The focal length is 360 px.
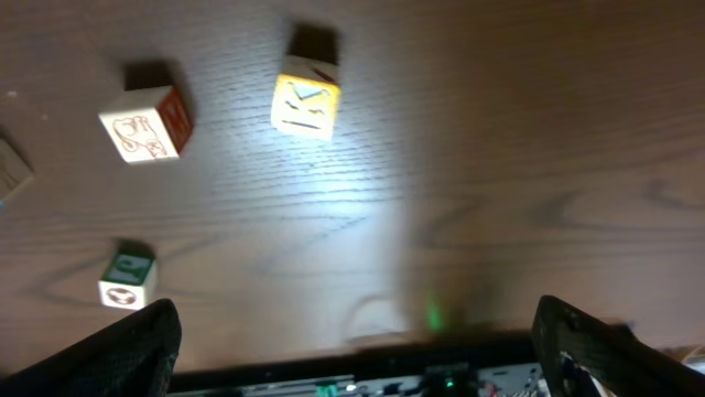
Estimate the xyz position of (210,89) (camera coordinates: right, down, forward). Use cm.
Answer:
(-7.9, -6.1, 20.2)

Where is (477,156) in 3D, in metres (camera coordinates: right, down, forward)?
(0.086, -0.027, 0.238)

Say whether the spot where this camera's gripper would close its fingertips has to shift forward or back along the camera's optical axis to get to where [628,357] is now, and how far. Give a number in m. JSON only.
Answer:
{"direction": "back", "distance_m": 0.031}

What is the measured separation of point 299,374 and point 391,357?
0.349ft

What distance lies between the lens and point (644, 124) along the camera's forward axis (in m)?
0.227

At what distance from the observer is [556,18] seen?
0.186 m

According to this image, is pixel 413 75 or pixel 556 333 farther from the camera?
pixel 413 75

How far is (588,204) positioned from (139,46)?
31.5 centimetres

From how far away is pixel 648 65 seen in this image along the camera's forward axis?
0.204 metres

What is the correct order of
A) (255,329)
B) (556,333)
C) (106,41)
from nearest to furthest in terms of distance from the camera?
(556,333)
(106,41)
(255,329)

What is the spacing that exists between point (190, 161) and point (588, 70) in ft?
0.813

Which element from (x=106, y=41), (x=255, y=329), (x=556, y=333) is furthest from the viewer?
(x=255, y=329)

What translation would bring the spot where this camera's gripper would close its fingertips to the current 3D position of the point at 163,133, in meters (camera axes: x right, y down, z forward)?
(-0.097, -0.068, 0.091)

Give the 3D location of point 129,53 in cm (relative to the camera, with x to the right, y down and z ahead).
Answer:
(-11.6, -7.6, 18.8)

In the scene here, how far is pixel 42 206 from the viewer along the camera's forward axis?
248mm

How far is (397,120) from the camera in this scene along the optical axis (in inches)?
8.64

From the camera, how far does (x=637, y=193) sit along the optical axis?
10.39 inches

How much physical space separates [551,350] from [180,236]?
0.259 m

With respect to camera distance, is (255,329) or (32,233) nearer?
(32,233)

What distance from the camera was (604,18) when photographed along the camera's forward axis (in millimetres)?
187

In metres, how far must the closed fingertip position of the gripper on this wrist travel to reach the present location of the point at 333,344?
0.310

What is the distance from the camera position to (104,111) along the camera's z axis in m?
0.180

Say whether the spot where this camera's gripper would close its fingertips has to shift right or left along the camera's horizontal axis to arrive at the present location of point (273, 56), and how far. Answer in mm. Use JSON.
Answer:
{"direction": "left", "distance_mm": 41}

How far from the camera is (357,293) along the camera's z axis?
12.82 inches

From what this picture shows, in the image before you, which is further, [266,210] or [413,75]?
[266,210]

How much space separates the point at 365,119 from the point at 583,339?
16.9cm

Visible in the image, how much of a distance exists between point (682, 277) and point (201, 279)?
0.438m
